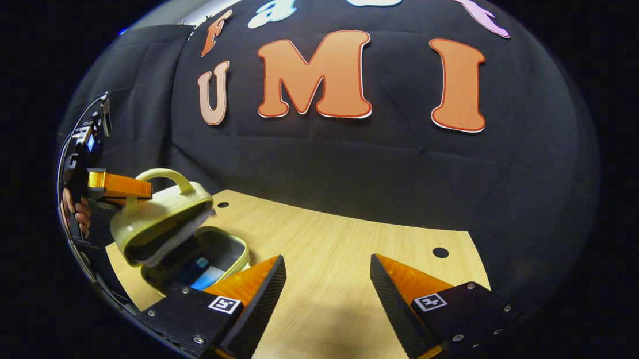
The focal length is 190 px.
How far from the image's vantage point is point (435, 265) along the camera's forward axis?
0.369m

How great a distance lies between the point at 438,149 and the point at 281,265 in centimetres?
45.8

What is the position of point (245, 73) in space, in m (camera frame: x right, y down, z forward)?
(-0.261, -0.420, 0.511)

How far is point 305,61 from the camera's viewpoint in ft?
1.388

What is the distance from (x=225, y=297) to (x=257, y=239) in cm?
47.7

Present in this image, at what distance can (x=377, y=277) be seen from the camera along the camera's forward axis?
0.120 meters

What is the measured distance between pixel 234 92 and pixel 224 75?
114 mm

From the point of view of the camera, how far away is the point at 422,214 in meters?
0.510

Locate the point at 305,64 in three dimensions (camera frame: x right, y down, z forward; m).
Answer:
(-0.042, -0.367, 0.426)

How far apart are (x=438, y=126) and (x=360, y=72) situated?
24.6cm

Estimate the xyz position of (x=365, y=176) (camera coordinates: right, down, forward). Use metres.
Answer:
(0.132, -0.011, 0.522)

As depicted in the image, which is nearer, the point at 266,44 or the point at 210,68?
the point at 266,44

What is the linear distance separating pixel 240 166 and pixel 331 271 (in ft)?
1.838

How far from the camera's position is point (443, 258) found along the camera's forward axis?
38.6cm

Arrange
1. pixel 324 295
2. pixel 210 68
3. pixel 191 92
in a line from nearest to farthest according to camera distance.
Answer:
pixel 324 295
pixel 210 68
pixel 191 92

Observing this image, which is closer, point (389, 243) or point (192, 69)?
point (389, 243)

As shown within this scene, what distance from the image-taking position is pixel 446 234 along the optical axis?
0.484m

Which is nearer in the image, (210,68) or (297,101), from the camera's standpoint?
(297,101)

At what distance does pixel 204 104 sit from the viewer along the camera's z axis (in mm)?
643

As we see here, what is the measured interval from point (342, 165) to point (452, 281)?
1.582 feet

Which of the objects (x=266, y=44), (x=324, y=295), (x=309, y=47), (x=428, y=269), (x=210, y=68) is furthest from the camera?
(x=210, y=68)

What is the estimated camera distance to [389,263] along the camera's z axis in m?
0.122

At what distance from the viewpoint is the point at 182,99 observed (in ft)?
2.321
